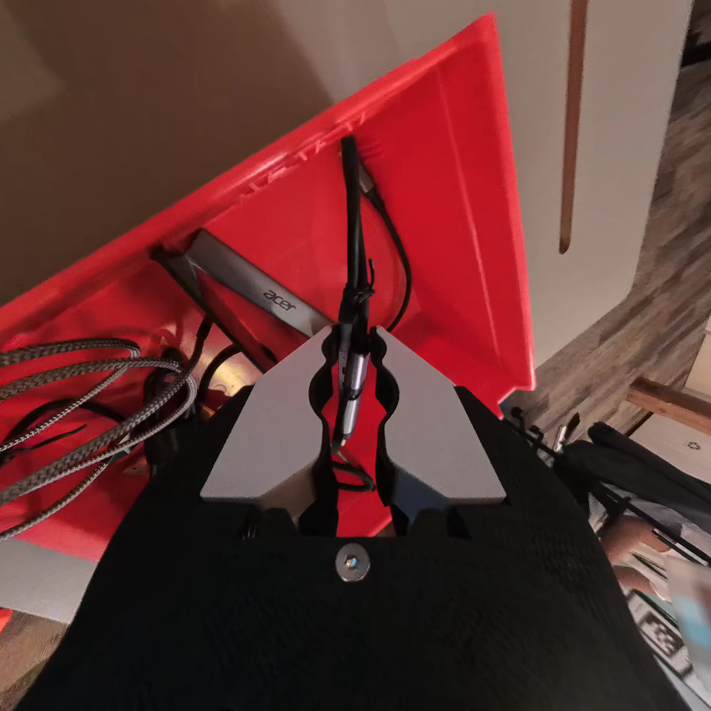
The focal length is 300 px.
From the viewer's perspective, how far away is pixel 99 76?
13.6 centimetres

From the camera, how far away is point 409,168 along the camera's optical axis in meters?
0.174

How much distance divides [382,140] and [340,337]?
0.127 metres

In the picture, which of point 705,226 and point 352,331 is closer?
point 352,331

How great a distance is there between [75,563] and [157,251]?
0.851 feet

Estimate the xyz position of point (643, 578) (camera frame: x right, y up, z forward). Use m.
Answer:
(1.408, -1.094, 1.461)

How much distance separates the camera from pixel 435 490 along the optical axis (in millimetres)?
65

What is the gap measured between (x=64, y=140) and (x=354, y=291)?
0.154 metres

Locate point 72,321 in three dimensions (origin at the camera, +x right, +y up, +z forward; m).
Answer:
(-0.153, 0.019, 0.161)

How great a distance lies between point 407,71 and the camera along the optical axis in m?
0.101

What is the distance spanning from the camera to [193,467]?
71 millimetres

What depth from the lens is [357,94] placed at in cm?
9.6

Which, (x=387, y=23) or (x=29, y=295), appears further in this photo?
(x=387, y=23)

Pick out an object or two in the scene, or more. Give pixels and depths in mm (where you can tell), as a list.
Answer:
- red bin (461,192): 160 mm
- grey hub (250,277): 190 mm
- black usb-c cable (354,215)

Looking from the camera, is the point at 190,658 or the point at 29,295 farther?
the point at 29,295

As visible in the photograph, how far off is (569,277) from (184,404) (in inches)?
17.18

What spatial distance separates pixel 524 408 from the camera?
1.987m

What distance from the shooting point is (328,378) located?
0.357ft
